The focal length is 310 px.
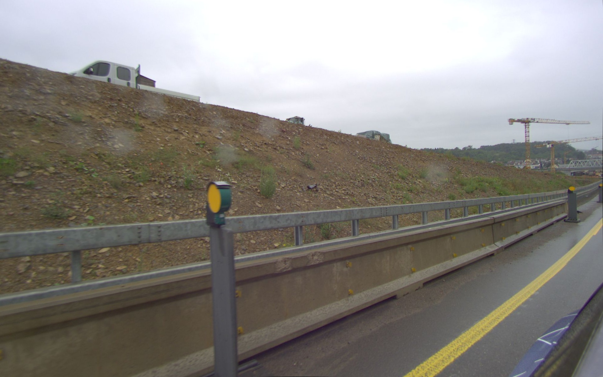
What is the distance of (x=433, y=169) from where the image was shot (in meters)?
24.5

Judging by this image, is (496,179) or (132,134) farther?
(496,179)

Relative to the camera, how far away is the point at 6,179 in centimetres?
571

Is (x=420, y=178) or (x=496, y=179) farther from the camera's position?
(x=496, y=179)

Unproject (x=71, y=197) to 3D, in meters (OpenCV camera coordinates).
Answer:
(-4.28, 0.23, 5.90)

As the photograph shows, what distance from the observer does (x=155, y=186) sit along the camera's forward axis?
729cm

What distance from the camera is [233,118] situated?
14.6 meters

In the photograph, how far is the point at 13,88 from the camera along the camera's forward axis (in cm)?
831

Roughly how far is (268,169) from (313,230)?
10.9 feet

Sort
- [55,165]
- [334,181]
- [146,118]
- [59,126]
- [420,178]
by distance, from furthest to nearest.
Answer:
[420,178] → [334,181] → [146,118] → [59,126] → [55,165]

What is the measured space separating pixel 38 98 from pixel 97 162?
10.1 ft

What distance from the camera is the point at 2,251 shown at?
19.4 feet

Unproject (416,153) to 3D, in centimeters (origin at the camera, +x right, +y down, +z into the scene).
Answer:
(1024, -257, 2687)

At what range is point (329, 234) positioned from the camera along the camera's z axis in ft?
27.0

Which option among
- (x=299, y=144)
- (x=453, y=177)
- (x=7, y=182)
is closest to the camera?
(x=7, y=182)

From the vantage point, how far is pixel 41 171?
20.6 feet

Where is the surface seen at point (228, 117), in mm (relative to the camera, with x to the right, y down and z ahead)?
(-3171, -2959, 14331)

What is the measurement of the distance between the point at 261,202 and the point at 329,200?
3.00 metres

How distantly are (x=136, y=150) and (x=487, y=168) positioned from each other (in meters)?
37.9

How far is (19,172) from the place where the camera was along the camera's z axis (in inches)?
236

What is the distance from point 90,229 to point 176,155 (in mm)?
6819

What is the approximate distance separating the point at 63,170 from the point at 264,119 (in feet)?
34.7

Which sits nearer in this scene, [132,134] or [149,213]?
[149,213]
